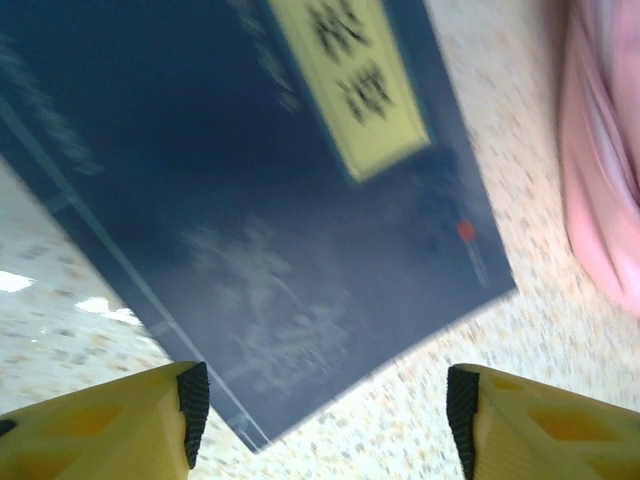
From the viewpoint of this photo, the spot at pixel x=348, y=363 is 15.6cm away.
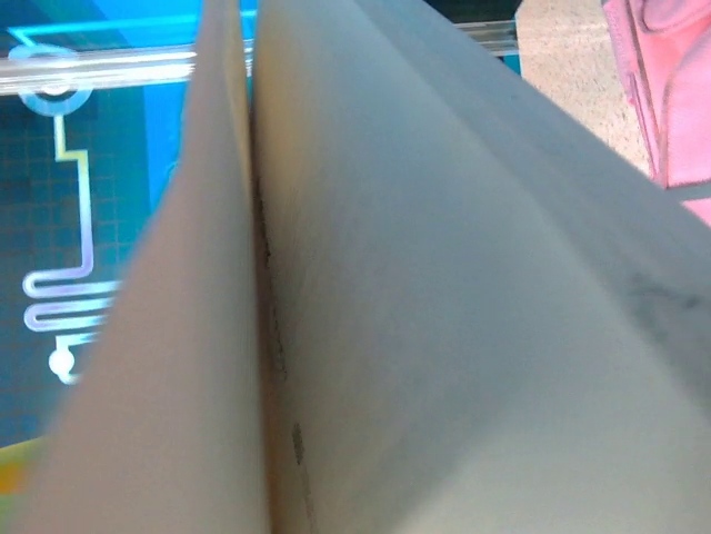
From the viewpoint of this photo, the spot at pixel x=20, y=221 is 63.4cm away.
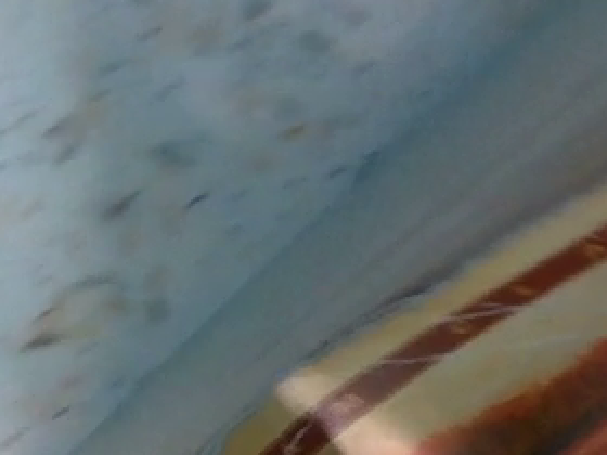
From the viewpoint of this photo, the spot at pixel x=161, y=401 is 9.5cm away.
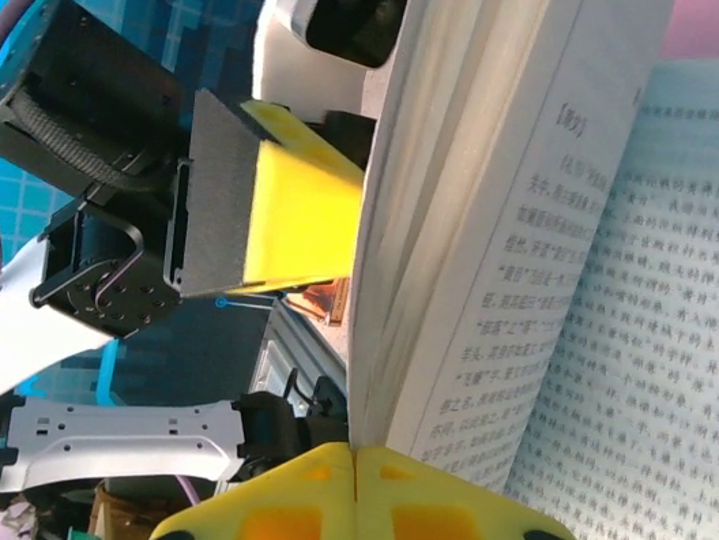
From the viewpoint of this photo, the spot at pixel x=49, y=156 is 22.4cm away.
